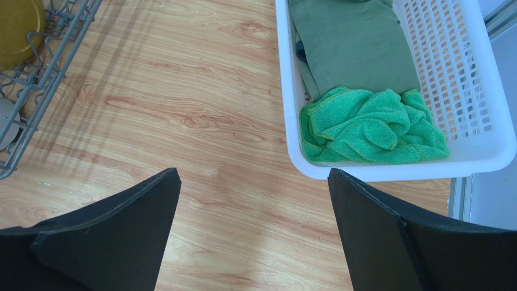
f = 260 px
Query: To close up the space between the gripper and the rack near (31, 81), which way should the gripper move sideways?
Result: left
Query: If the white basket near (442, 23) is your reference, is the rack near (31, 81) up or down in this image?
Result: down
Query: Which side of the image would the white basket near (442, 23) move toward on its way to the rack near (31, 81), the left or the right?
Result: left
